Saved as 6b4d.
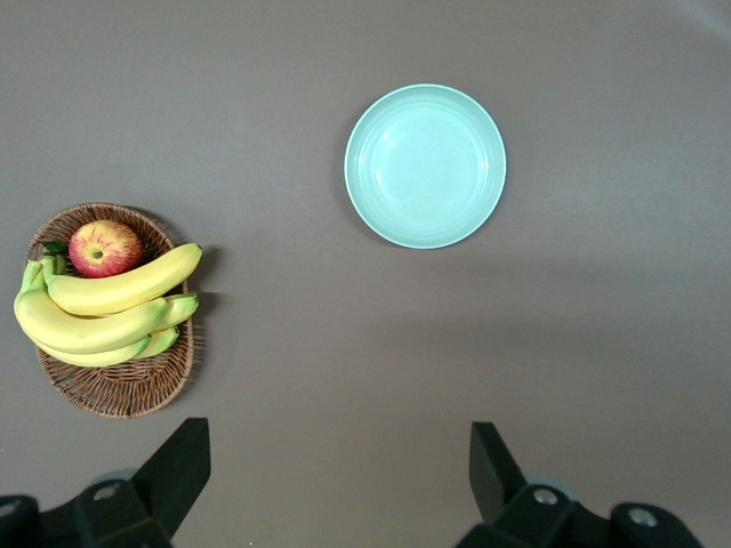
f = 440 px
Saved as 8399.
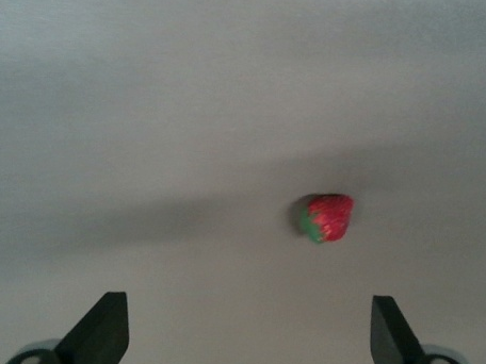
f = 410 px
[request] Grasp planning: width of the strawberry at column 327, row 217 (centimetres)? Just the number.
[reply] 3.1
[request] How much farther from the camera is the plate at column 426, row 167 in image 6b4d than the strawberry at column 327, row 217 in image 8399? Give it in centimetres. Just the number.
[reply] 29.7
